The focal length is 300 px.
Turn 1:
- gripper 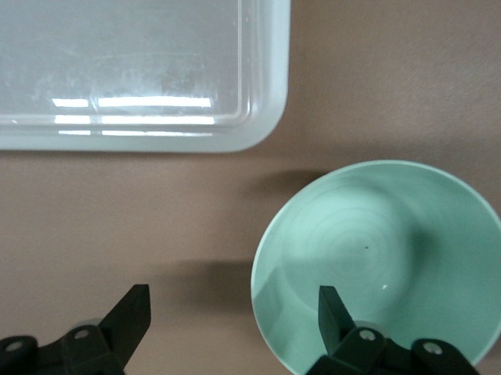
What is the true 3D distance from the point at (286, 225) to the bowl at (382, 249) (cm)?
6.2 cm
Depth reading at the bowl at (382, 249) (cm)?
18.2 cm
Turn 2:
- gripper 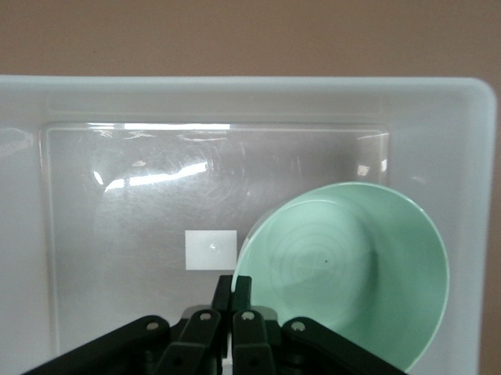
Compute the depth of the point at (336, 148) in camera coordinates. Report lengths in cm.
25.9 cm
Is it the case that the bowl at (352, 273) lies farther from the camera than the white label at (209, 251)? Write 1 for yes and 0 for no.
0
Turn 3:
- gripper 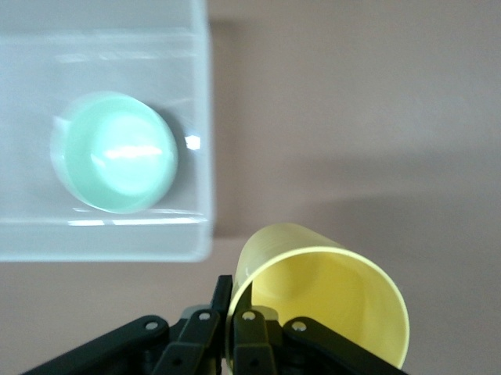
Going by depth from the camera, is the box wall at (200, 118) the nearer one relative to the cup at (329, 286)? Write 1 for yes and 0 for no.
0
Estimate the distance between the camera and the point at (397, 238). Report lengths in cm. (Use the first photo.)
18.1 cm
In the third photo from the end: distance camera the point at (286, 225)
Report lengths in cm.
17.7 cm
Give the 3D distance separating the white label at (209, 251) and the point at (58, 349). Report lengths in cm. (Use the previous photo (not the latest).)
16.3 cm
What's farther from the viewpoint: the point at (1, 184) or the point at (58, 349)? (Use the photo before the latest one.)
The point at (58, 349)
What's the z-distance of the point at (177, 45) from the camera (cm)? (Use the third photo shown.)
33.6 cm
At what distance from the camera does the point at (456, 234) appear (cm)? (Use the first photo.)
15.8 cm
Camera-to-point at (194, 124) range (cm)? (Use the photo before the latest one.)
25.5 cm
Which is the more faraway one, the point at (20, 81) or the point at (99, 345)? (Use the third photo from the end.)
The point at (20, 81)
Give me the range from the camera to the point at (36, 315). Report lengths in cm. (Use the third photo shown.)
37.4 cm
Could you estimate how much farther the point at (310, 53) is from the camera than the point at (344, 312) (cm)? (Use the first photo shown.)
4.1 cm
